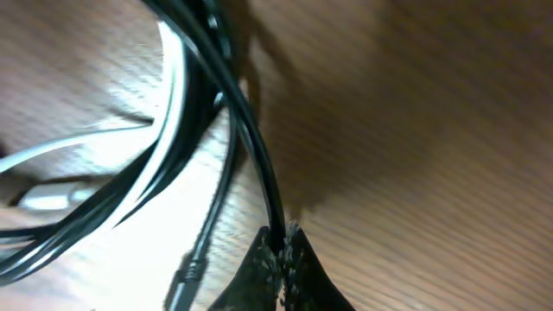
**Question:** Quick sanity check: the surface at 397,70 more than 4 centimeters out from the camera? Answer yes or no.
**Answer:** Yes.

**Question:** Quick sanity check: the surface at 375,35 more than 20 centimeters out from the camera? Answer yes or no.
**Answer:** No.

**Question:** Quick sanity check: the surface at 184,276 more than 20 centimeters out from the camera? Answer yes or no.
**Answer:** No.

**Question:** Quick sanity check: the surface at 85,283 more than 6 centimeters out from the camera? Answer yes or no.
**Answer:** Yes.

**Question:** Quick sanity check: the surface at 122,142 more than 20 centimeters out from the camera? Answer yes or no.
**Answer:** No.

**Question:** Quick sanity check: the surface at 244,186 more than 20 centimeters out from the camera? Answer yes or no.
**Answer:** No.

